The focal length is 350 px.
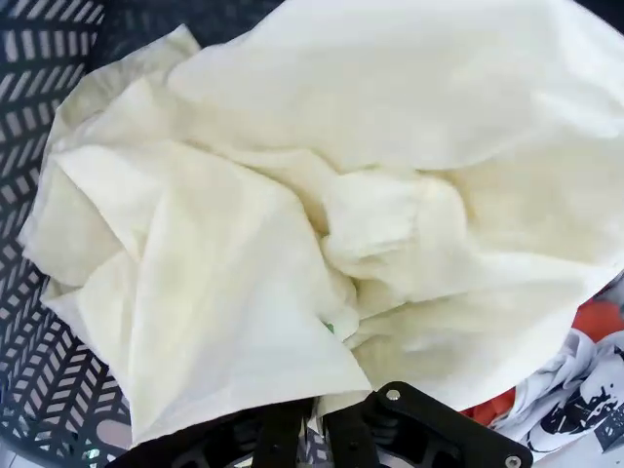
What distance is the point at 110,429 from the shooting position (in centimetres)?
18.8

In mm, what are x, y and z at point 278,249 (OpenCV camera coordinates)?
(-10, 4, 109)

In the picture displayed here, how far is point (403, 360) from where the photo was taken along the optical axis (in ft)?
0.408

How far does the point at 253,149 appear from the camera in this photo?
12.3 centimetres

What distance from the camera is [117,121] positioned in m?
0.127

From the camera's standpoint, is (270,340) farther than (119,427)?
No

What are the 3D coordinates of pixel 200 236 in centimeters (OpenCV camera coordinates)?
(-3.5, 0.0, 10.9)

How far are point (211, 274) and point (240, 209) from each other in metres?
0.023

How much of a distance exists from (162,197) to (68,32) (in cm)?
10.4

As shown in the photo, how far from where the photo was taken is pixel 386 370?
12.6cm

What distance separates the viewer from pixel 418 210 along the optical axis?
10.9cm

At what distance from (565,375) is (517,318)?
0.203 m

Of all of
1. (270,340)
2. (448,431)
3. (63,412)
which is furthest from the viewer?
(63,412)

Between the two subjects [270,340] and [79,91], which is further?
[79,91]

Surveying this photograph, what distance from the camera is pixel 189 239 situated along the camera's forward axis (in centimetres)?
10.8

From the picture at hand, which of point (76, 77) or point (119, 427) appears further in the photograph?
point (119, 427)

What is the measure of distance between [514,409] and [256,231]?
0.272 meters

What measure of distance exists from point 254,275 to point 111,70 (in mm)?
141

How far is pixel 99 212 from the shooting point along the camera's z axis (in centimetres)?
11.8

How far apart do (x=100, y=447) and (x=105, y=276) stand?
14.1 centimetres

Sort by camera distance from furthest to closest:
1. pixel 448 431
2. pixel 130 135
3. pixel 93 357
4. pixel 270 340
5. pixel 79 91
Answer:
pixel 93 357
pixel 79 91
pixel 130 135
pixel 270 340
pixel 448 431

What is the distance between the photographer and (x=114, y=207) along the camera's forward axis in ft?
0.382

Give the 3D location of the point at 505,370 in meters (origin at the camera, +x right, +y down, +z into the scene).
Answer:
(0.074, 0.051, 0.112)
